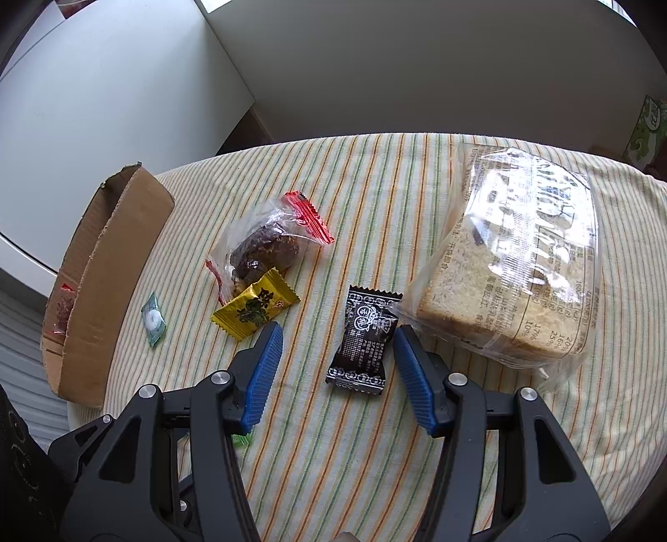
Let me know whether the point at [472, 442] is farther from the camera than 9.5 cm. No
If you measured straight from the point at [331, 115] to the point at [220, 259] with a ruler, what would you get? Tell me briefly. I'd say 59.9 cm.
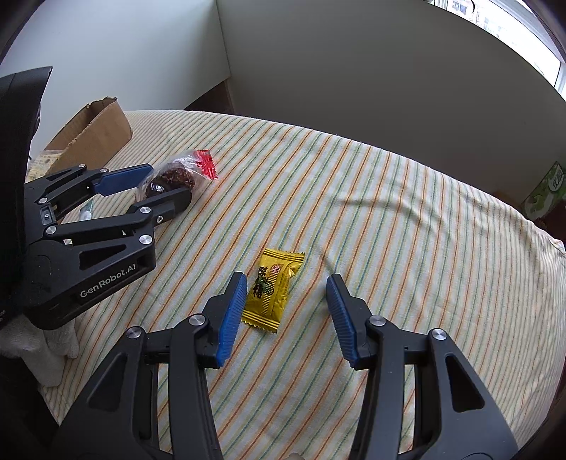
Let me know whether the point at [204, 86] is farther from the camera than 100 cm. No
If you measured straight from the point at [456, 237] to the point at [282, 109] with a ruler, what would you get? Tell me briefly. I'd say 65.6 cm.
